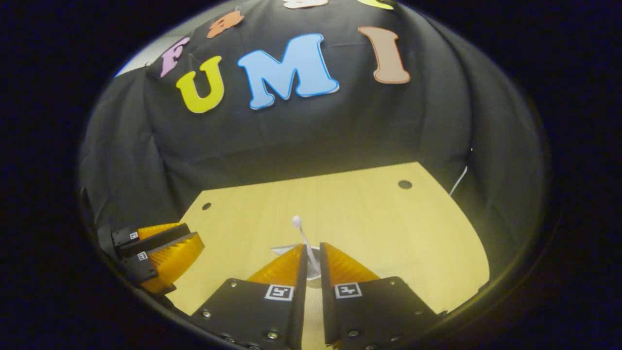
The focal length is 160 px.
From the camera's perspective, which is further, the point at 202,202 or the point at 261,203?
the point at 202,202

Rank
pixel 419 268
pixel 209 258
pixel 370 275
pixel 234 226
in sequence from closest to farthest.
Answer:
pixel 370 275
pixel 419 268
pixel 209 258
pixel 234 226

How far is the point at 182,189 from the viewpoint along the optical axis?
0.72 metres

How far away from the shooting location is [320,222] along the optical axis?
0.44 m

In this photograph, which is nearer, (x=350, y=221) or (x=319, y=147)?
(x=350, y=221)

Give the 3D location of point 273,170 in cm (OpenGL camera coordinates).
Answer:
(-16.7, 4.2, -65.6)

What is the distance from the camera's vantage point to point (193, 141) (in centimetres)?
55.1

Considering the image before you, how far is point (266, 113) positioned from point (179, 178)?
2.299 ft

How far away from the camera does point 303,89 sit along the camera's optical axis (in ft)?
1.41

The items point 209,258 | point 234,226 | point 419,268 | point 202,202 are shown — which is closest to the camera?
point 419,268

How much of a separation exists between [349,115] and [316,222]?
0.41 meters

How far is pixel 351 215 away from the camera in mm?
444

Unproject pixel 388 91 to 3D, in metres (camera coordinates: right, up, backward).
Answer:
(0.267, 0.348, -0.415)

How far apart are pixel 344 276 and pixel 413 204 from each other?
451mm

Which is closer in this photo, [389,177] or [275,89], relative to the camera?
[275,89]

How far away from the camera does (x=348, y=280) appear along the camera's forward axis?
78 mm

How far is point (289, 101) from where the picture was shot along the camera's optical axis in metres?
0.46

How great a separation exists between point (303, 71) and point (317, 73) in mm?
44

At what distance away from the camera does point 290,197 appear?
1.897 feet

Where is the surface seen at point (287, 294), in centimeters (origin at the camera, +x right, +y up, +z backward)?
(-1.3, -7.0, -6.1)

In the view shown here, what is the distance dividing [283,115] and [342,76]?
259 millimetres

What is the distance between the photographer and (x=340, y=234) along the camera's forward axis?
15.46 inches

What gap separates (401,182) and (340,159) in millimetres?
265
